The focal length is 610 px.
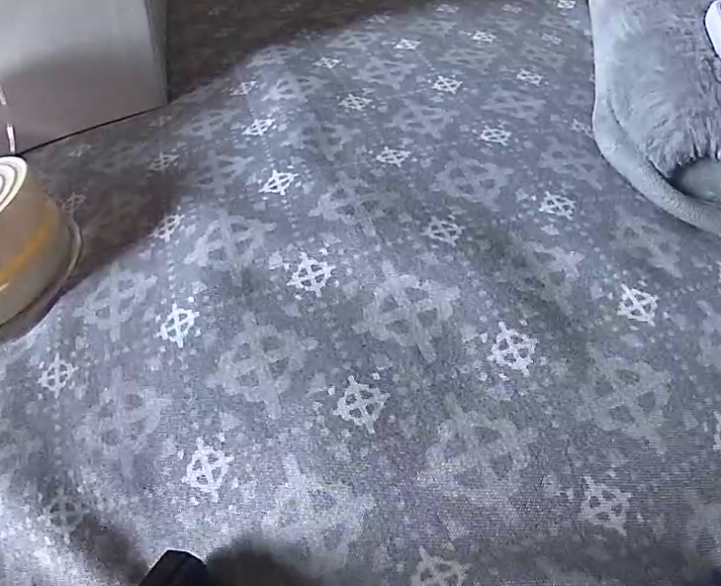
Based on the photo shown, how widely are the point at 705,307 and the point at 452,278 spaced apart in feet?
0.20

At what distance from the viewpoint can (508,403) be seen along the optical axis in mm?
118

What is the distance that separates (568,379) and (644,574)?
44mm

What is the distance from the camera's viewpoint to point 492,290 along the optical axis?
14.0 cm

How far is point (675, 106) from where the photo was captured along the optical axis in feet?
0.50

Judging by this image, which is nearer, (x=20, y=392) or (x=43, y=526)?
(x=43, y=526)

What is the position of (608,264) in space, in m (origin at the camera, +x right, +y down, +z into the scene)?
(0.061, -0.008, 0.144)

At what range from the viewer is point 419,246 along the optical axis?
153mm

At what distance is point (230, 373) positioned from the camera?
0.13 metres

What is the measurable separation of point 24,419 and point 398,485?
9.1 cm

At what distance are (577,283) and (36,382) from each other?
0.442ft

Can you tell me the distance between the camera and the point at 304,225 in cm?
16.3

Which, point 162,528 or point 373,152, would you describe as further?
point 373,152

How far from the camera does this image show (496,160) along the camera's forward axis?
17.7cm

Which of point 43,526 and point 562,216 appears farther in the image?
point 562,216

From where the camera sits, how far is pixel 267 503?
0.11 meters

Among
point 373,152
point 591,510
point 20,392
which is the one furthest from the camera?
point 373,152

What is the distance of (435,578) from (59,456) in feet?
0.28

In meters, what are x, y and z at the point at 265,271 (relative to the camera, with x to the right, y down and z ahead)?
(-0.024, -0.006, 0.152)

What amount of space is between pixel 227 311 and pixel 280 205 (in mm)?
39

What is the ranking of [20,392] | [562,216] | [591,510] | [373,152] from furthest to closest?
[373,152] > [562,216] > [20,392] > [591,510]

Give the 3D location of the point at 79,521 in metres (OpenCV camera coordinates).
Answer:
(-0.059, 0.043, 0.110)

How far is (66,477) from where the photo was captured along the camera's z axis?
117 millimetres
